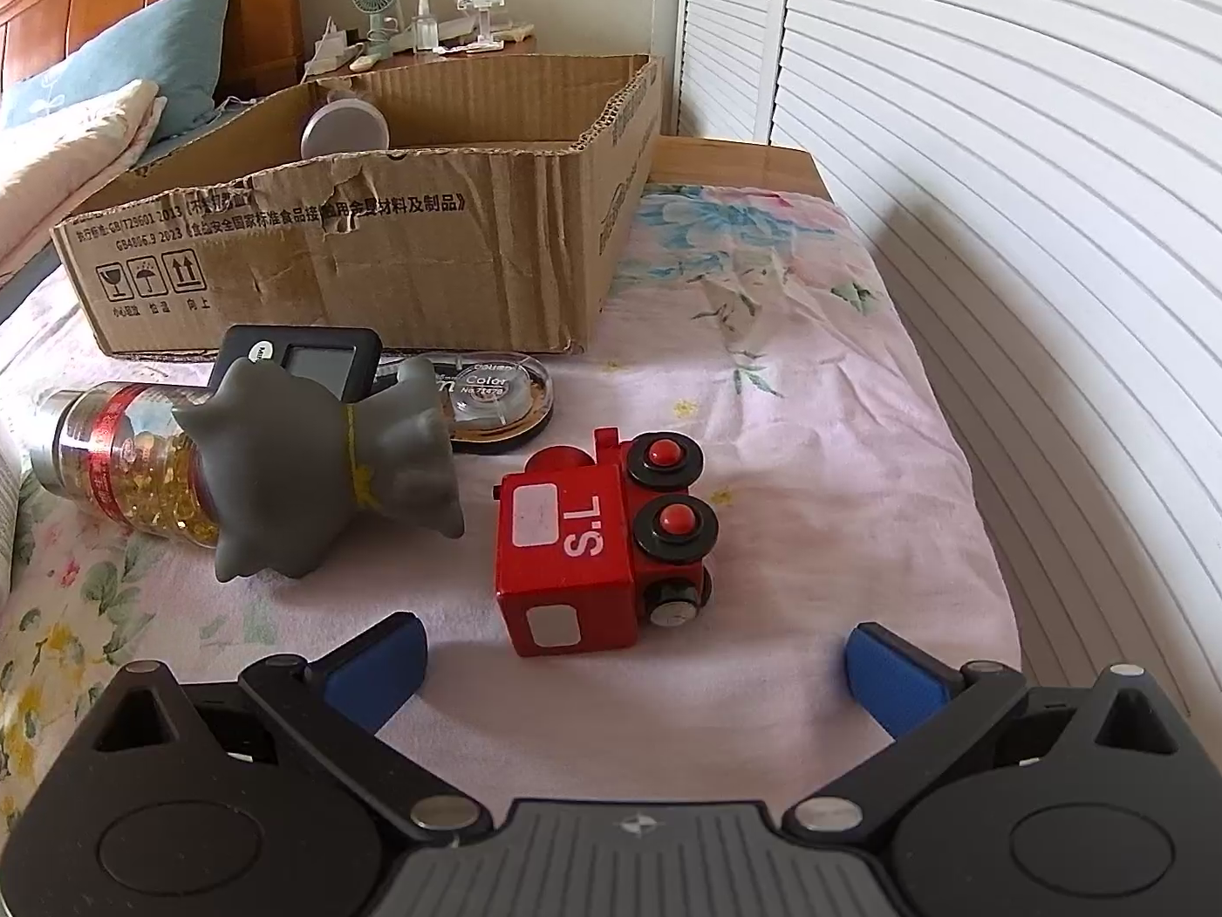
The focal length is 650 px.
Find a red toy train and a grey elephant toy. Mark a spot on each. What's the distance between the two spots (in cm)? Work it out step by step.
Red toy train: at (604, 544), depth ≈ 13.8 cm
Grey elephant toy: at (290, 461), depth ≈ 13.9 cm
Gap in the image plane ≈ 7.7 cm
Depth gap = 13.9 − 13.8 = 0.1 cm
Straight-line distance = √(gap in the image plane² + depth gap²) = √(7.7² + 0.1²) = 7.7 cm
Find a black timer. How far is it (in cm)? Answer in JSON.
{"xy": [337, 358], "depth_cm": 19.3}
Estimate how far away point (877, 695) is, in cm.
11.2
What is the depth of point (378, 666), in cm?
10.8
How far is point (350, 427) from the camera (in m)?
0.148
